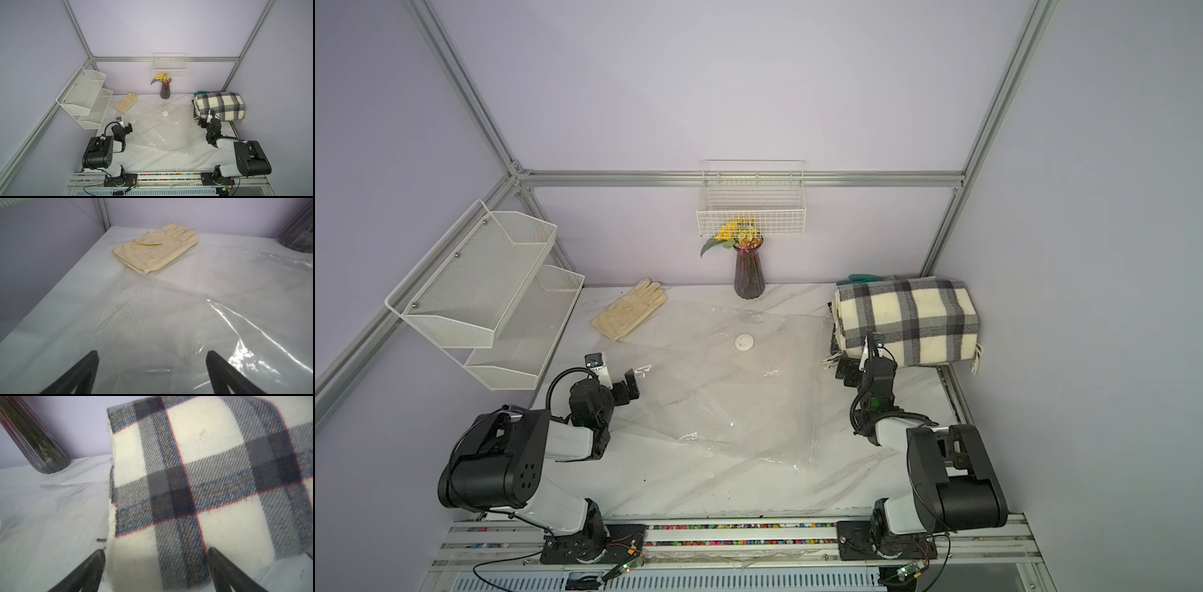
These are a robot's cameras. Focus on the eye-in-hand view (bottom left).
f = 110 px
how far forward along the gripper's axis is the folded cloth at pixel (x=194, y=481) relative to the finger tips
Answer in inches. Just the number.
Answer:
1.7
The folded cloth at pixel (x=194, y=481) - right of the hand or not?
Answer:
Yes.
